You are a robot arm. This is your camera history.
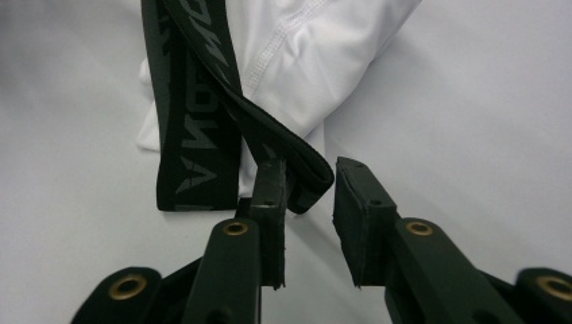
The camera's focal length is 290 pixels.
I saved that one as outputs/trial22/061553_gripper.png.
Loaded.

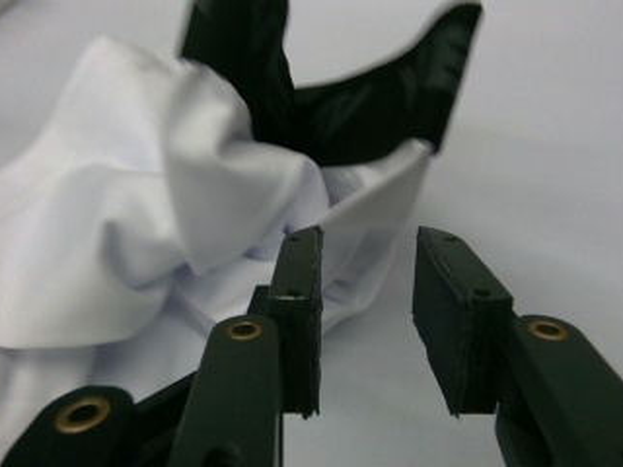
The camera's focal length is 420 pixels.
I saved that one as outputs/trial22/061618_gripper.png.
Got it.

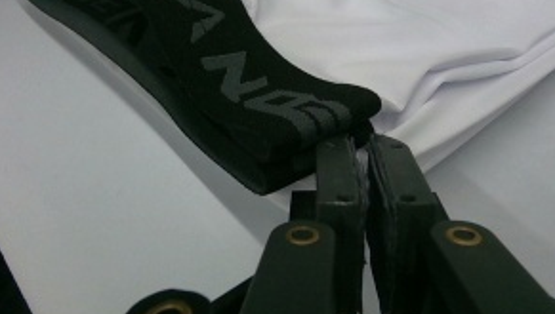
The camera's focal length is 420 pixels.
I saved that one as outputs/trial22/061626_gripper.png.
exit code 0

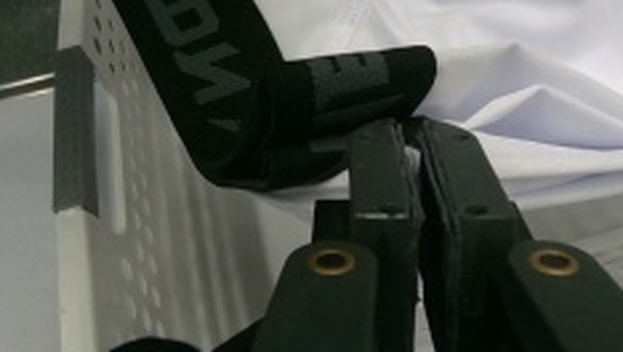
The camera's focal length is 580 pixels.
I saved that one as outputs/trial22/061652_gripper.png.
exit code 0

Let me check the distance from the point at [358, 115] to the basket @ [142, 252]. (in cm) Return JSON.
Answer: {"answer_cm": 15.2}
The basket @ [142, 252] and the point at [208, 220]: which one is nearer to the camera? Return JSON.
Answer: {"answer": "basket @ [142, 252]"}
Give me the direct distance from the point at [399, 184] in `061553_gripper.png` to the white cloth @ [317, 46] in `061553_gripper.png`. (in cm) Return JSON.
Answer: {"answer_cm": 7.5}
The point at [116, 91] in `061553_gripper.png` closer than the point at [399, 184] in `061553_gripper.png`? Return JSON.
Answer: {"answer": false}
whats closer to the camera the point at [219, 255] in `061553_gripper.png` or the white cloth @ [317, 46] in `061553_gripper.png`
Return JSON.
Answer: {"answer": "point at [219, 255] in `061553_gripper.png`"}
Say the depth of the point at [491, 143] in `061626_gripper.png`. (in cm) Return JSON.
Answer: {"answer_cm": 12.2}
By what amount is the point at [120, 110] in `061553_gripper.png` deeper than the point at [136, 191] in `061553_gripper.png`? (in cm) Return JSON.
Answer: {"answer_cm": 2.5}
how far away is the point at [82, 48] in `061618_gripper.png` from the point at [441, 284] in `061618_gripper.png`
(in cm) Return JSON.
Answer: {"answer_cm": 34.7}
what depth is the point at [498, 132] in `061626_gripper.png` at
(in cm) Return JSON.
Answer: {"answer_cm": 12.4}
